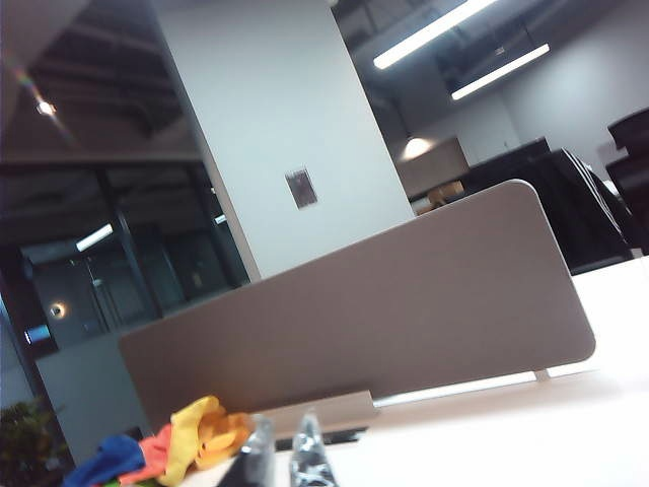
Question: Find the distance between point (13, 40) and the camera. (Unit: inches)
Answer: The depth of point (13, 40) is 108.4 in.

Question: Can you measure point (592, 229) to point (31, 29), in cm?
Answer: Straight-line distance, point (592, 229) to point (31, 29): 342.5 cm.

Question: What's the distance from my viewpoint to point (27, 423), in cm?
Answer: Along the camera's viewing axis, point (27, 423) is 98.5 cm out.

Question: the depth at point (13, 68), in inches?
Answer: Point (13, 68) lies at roughly 116.8 in from the camera.

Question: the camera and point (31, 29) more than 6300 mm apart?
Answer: no

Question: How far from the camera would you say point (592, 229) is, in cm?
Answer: From the lens, point (592, 229) is about 249.8 cm away.

